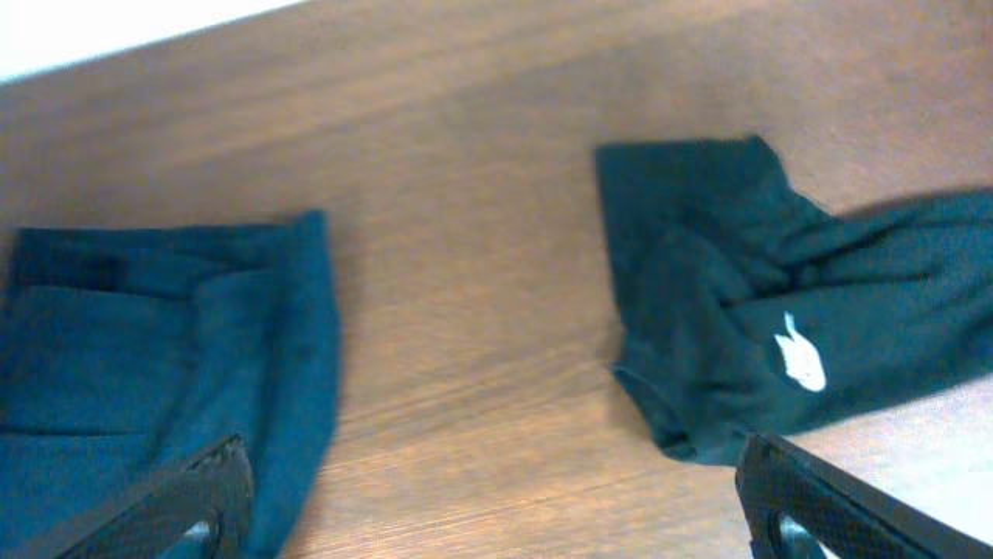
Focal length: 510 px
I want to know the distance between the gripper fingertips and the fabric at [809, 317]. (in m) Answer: 0.298 m
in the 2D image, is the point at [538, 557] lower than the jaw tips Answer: yes
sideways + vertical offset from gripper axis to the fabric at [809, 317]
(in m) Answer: 0.197 m to the right, 0.088 m down
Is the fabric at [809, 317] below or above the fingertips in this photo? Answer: above
